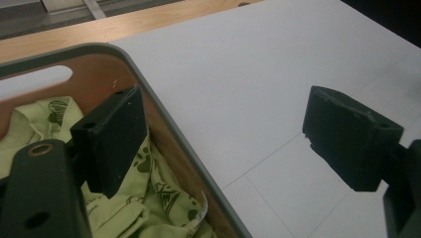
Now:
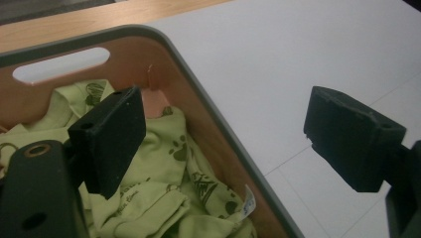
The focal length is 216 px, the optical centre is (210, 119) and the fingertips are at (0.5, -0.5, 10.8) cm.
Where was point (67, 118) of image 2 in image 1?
[28, 137]
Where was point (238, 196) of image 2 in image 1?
[199, 204]
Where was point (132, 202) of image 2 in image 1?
[90, 217]
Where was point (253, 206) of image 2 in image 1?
[205, 211]
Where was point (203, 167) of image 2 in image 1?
[166, 177]
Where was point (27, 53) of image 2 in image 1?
out of view
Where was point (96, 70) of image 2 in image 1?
[59, 88]
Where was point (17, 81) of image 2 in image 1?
out of view
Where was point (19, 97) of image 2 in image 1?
out of view
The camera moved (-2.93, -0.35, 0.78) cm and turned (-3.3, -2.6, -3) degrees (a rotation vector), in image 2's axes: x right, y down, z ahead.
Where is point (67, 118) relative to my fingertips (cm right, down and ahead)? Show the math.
Same point in image 1: (28, 137)
Lens distortion: small
With the camera's turn undone = (28, 137) rotated by (3.3, 2.6, 3) degrees = (44, 115)
Shift in x = 44 − 67 = -23 px
Pixels from centre = 44 − 210 = -166 px
Depth = (focal length × move right − pixels from centre × move ahead) / shift = (216 × (-2.93) − (-166) × 0.78) / (-23) = (-632.88 − (-129.48)) / (-23) = -503.4 / (-23) = 21.9 cm
Right of the camera ≈ -14.7 cm
Down from the camera ≈ -0.1 cm
From the fingertips = (right, down, depth) − fingertips = (-14.7, -0.1, 21.9) − (0.5, -0.5, 10.8) = (-15.2, 0.4, 11.1) cm
If I closed now, would that point be between the fingertips? no
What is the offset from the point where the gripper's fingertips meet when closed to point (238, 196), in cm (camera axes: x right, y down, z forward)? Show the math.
Same point in image 1: (199, 204)
Lens distortion: small
With the camera's turn undone = (199, 204) rotated by (3.3, 2.6, 3) degrees = (205, 189)
Shift in x = 205 − 238 = -33 px
Pixels from centre = 205 − 210 = -5 px
Depth = (focal length × move right − pixels from centre × move ahead) / shift = (216 × (-2.93) − (-5) × 0.78) / (-33) = (-632.88 − (-3.9)) / (-33) = -628.98 / (-33) = 19.1 cm
Right of the camera = (x − centre x) × depth / focal length = (238 − 210) × 19.1 / 216 = 2.5 cm
Down from the camera = (y − centre y) × depth / focal length = (196 − 119) × 19.1 / 216 = 6.8 cm
From the fingertips = (right, down, depth) − fingertips = (2.5, 6.8, 19.1) − (0.5, -0.5, 10.8) = (2.0, 7.3, 8.3) cm
If I closed now, would that point be between the fingertips? no
